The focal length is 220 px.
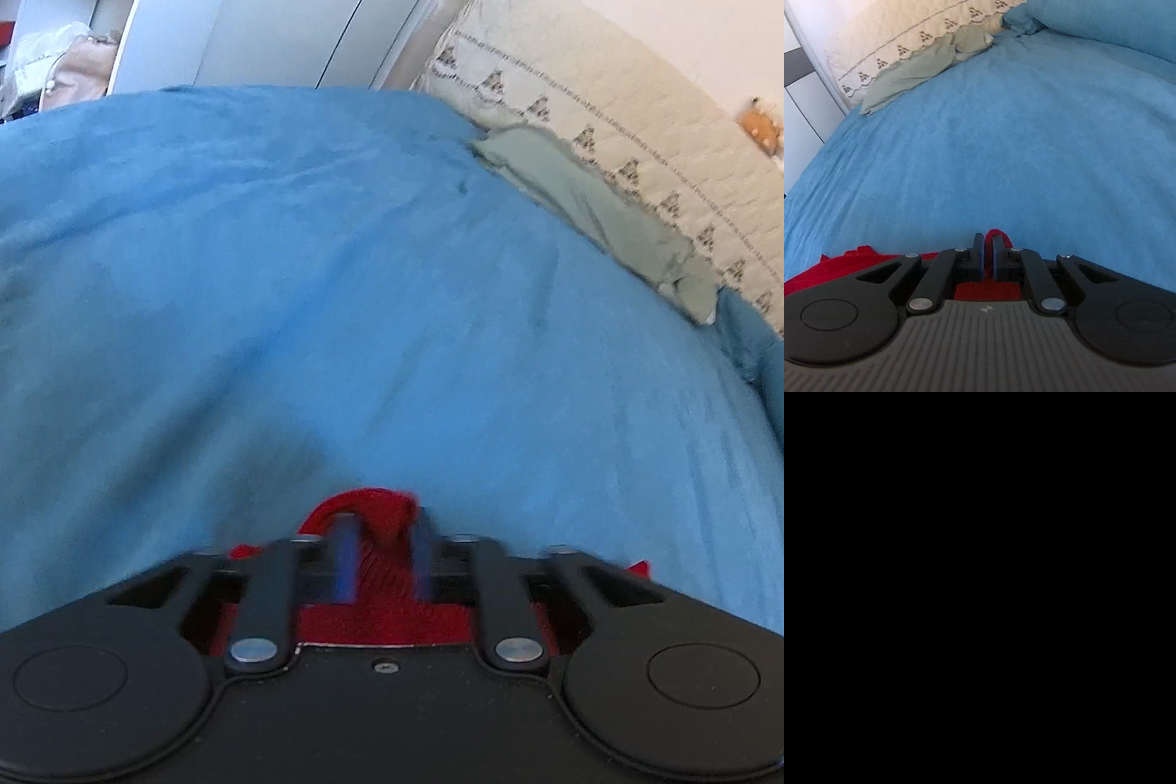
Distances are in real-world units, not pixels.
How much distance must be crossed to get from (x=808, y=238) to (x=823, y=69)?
1546 mm

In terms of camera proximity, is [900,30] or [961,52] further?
[900,30]

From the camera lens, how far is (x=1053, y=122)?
9.30 inches

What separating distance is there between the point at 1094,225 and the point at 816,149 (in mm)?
1466

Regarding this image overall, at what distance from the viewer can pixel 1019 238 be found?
16.7 cm

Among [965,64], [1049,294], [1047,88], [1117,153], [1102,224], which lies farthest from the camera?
[965,64]

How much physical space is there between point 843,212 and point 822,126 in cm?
126.4

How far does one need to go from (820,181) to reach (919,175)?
0.421 m

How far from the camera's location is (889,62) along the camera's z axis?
3.509 feet

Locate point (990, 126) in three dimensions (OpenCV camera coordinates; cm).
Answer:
(1.3, -9.3, 29.2)

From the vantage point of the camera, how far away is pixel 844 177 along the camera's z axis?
16.91 inches

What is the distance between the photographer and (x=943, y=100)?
46.5cm

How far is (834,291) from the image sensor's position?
0.185 ft

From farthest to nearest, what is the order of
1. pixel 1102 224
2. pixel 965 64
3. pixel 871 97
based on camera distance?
1. pixel 871 97
2. pixel 965 64
3. pixel 1102 224

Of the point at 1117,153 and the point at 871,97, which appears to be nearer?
the point at 1117,153

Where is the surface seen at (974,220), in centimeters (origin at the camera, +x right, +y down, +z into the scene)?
(-0.5, 2.1, 19.9)

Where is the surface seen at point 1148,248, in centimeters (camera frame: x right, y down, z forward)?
(10.8, 3.5, 11.2)

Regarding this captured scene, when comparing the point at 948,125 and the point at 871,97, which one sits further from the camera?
the point at 871,97

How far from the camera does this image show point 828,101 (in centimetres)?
124.7

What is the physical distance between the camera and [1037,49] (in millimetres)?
463

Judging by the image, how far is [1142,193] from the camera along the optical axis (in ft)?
0.445

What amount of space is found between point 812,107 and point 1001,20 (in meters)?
1.281

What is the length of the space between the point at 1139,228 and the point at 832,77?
1.821 meters
